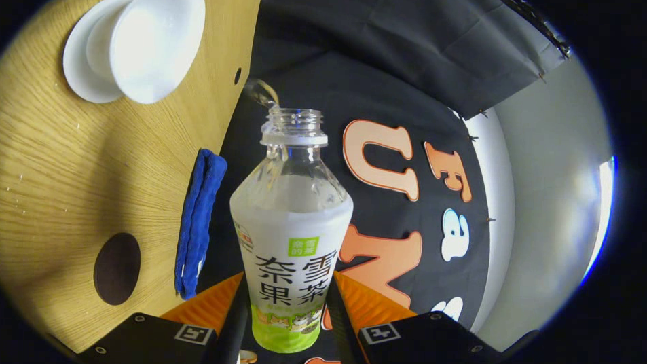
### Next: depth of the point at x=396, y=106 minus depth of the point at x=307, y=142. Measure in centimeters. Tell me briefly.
It's 70.8 cm farther away.

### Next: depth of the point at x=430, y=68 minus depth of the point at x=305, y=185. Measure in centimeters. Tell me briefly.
It's 65.6 cm farther away.

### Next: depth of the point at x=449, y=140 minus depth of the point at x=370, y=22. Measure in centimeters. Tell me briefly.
It's 42.9 cm farther away.

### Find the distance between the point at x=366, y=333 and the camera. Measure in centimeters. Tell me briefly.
Around 6.3 cm.

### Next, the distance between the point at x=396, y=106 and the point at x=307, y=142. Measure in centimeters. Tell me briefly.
That's roughly 83.6 cm.

